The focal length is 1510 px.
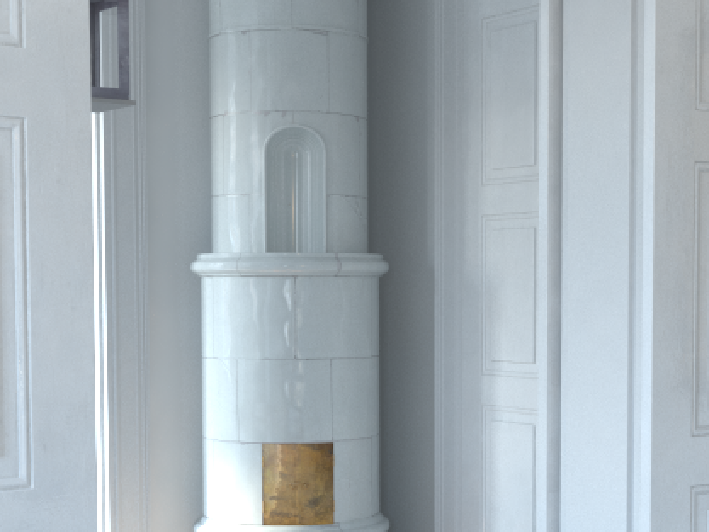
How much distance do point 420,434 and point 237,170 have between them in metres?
1.32

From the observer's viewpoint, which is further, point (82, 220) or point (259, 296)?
point (259, 296)

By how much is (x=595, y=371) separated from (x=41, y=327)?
4.60ft

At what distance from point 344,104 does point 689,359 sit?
2770 millimetres

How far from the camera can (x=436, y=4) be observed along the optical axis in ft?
19.6

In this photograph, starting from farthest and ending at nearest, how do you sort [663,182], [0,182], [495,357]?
[495,357]
[663,182]
[0,182]

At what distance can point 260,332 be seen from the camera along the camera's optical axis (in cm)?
568

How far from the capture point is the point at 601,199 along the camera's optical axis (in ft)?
11.2

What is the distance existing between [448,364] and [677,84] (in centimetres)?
276

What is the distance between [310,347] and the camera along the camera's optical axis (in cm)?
568

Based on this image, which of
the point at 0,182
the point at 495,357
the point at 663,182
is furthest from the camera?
the point at 495,357

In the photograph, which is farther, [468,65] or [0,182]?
[468,65]

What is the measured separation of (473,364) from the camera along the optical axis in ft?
18.9

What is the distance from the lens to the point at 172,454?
605 centimetres

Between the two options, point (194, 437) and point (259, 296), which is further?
point (194, 437)

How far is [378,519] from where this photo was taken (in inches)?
232

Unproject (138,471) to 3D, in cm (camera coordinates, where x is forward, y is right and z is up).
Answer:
(591, -85, -81)

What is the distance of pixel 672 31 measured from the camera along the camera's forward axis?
3276mm

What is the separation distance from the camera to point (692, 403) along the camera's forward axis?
3.31 m

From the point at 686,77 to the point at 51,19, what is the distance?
1432 mm

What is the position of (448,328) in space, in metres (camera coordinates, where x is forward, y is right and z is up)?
(5.91, 0.37, -0.25)

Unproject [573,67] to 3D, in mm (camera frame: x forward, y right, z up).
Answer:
(3492, 504, 455)

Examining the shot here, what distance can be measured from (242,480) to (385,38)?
6.50 feet
